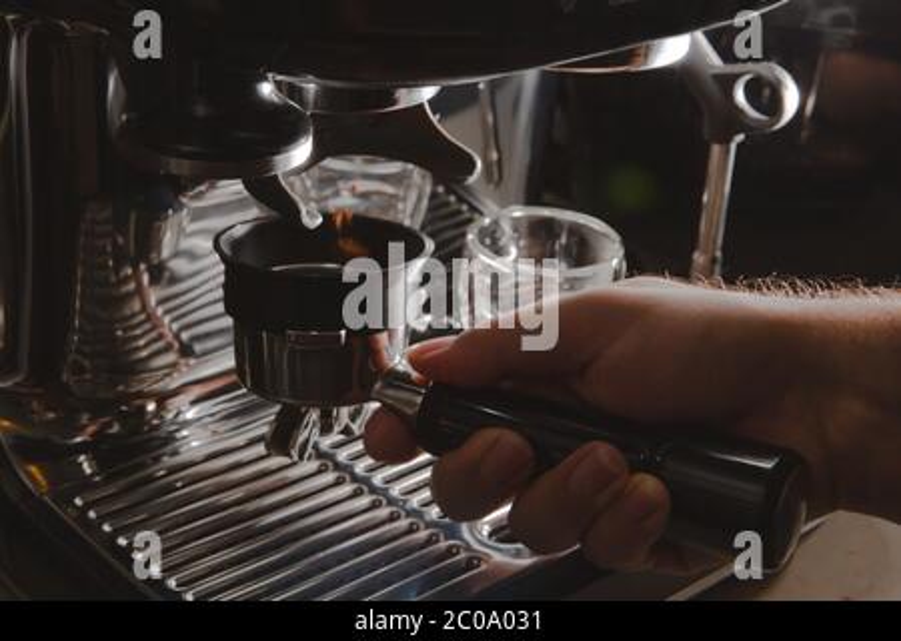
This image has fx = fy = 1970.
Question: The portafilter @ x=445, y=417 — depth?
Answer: 60.6 cm

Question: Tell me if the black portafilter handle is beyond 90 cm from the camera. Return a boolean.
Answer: false

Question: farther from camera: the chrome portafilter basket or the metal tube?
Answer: the metal tube

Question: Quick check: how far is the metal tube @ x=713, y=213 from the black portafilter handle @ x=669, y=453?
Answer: 23.1 cm

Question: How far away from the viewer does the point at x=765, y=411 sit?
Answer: 67.2 cm

